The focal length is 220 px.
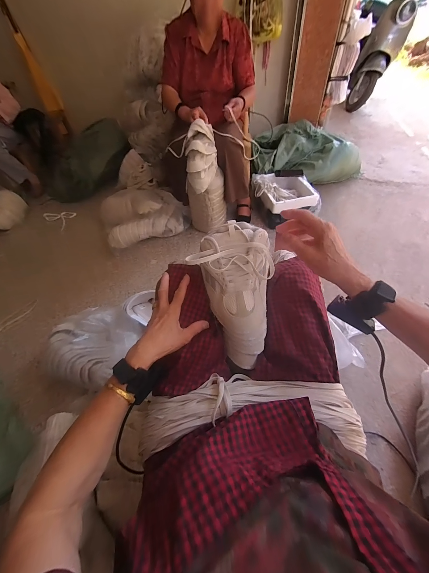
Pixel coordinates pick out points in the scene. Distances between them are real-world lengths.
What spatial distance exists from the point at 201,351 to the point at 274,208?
0.982 metres

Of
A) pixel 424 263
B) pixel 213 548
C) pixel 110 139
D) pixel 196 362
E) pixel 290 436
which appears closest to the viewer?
pixel 213 548

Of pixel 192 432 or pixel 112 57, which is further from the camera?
pixel 112 57

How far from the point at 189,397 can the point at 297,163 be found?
1493 millimetres

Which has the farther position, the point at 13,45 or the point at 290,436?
the point at 13,45

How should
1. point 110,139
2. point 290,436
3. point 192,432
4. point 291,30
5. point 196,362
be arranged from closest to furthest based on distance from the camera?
point 290,436 < point 192,432 < point 196,362 < point 291,30 < point 110,139

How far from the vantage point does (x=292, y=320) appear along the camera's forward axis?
0.411 meters

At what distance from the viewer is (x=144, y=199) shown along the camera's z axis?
4.262 feet

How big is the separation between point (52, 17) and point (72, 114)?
614 millimetres

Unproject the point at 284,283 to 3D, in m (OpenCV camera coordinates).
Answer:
(0.140, -0.005, 0.440)

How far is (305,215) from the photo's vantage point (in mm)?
357

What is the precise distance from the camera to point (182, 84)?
104.6 cm

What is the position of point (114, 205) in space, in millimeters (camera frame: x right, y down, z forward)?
(-597, -477, 1296)

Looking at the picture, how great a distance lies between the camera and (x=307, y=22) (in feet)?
4.123

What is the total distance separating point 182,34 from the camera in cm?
96.6

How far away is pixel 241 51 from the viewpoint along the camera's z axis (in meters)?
0.995

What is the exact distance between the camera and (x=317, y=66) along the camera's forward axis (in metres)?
1.382

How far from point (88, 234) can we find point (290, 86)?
5.360 ft

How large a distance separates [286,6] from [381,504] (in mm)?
2057

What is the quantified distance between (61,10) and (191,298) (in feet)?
8.815

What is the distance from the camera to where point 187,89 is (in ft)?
3.462

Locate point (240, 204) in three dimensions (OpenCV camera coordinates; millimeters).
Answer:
(156, -491, 1307)

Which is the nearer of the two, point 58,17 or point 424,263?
point 424,263
